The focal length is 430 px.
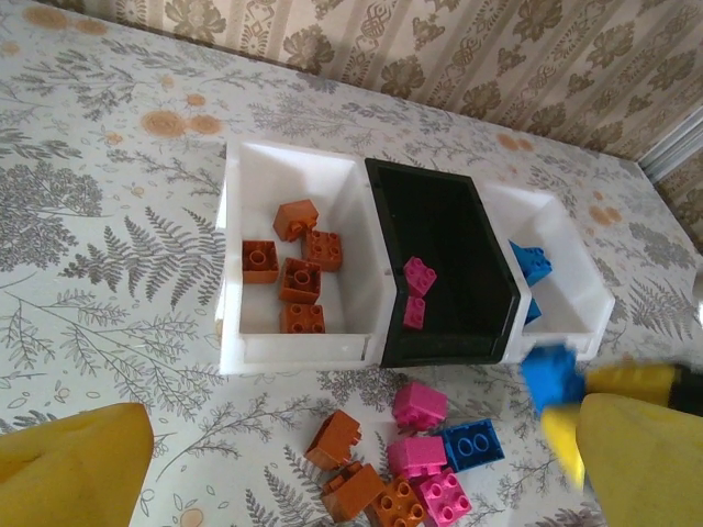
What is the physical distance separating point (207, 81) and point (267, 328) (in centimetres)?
31.5

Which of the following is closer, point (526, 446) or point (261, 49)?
point (526, 446)

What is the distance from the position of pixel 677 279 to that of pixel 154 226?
0.711 meters

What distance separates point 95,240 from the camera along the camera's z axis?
0.334 m

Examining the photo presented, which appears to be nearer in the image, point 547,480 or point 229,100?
point 547,480

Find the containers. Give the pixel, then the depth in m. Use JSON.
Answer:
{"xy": [298, 349], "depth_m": 0.305}

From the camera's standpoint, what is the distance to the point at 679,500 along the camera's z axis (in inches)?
2.58

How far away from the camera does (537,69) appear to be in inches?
25.23

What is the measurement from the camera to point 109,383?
28.3 centimetres

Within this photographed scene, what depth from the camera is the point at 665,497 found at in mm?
68

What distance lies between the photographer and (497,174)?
61.0cm

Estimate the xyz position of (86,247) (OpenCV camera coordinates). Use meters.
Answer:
(-0.209, -0.013, 0.329)

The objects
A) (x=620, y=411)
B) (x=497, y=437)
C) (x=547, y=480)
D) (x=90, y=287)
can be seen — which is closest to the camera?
(x=620, y=411)

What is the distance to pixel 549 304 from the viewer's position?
463 mm

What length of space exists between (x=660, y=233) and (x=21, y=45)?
0.894 meters

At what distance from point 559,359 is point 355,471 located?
0.150 metres

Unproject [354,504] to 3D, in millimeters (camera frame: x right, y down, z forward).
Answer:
(-1, 152, 268)

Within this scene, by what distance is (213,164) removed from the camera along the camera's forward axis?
16.68 inches
